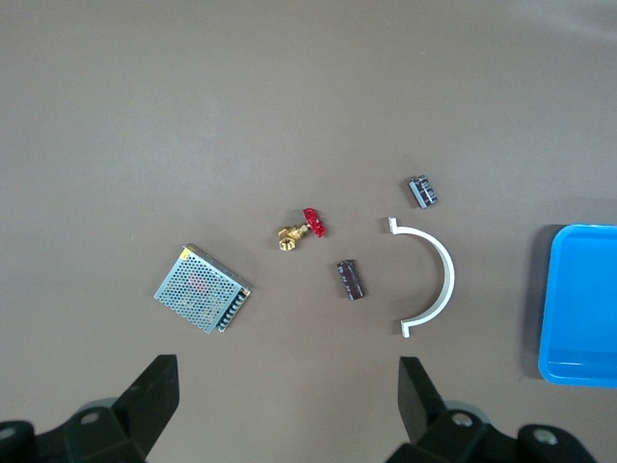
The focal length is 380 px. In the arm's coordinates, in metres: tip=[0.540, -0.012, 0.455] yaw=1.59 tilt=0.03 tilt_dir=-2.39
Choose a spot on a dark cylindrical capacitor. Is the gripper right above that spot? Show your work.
Dark cylindrical capacitor: pixel (348, 270)
Going straight down, the gripper lands at: (312, 254)
Error right in the picture ≈ 0.059 m
Error up in the picture ≈ -0.024 m
Picture right, in the arm's axes = (cos(yaw), sin(yaw)) = (cos(1.59), sin(1.59)) = (-0.019, 1.000)
Picture up, in the arm's axes = (-sin(yaw), cos(yaw)) = (-1.000, -0.019)
Move = error right * picture right + error up * picture up = 0.059 * (-0.019, 1.000) + (-0.024) * (-1.000, -0.019) = (0.023, 0.059) m
Target = tip + move = (0.540, -0.012) + (0.023, 0.059) = (0.563, 0.047) m
Distance to move = sqrt(0.023^2 + 0.059^2) = 0.063 m
Lined up (within 0.02 m)? 0.063 >= 0.02, so no
